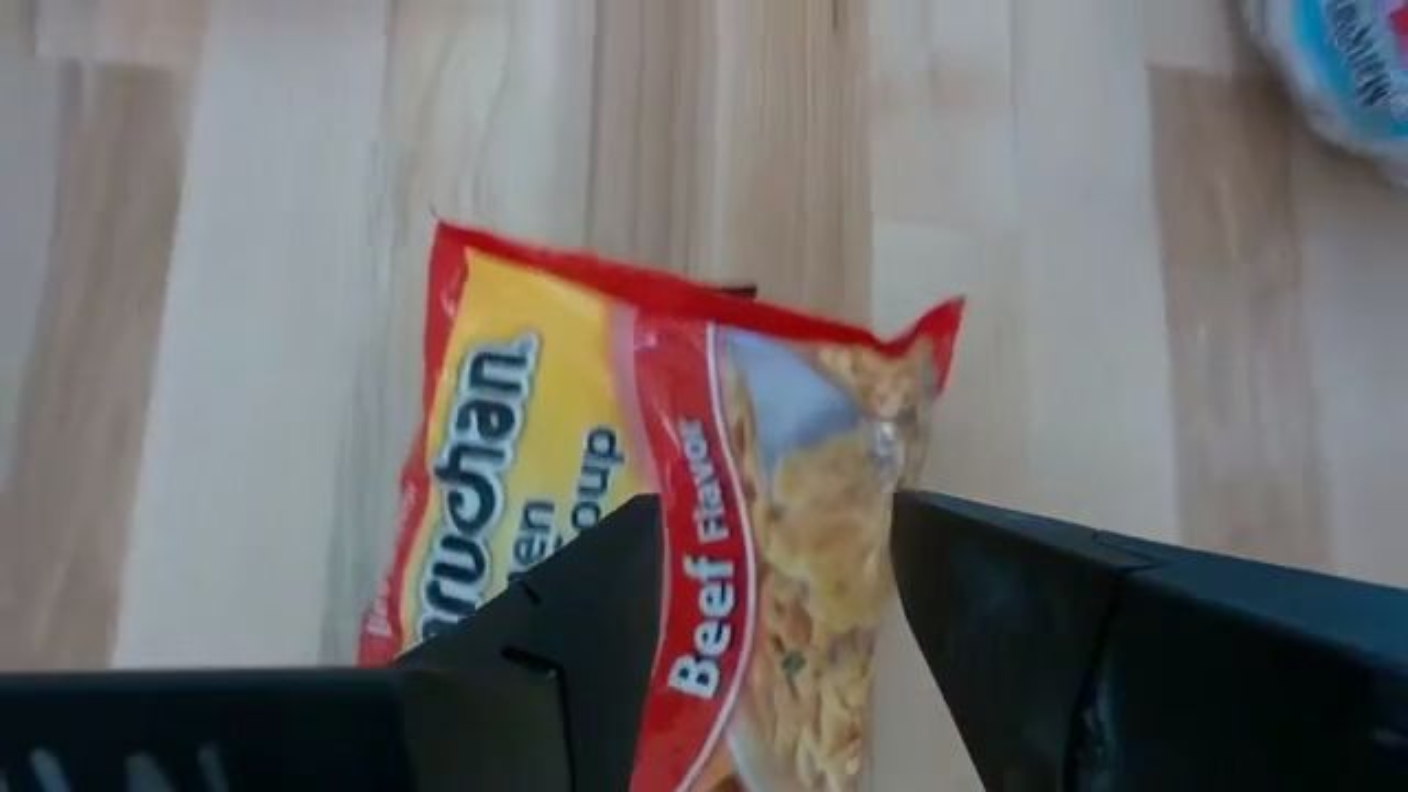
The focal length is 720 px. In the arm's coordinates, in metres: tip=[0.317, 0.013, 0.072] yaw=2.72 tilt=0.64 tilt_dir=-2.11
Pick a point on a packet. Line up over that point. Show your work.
Packet: pixel (760, 540)
Where the gripper would land: (750, 546)
Offset right in the picture ~ 0.002 m
Offset up in the picture ~ 0.001 m
Picture right, in the arm's axes = (cos(yaw), sin(yaw)) = (cos(2.72), sin(2.72)) = (-0.912, 0.409)
Picture up, in the arm's axes = (-sin(yaw), cos(yaw)) = (-0.409, -0.912)
Move = offset right * picture right + offset up * picture up = 0.002 * (-0.912, 0.409) + 0.001 * (-0.409, -0.912) = (-0.002, 0.000) m
Target = tip + move = (0.317, 0.013) + (-0.002, 0.000) = (0.315, 0.013) m
Length of the move = sqrt((-0.002)**2 + 0.000**2) = 0.002 m
Lined up to begin with (within 0.02 m)? 0.002 < 0.02, so yes
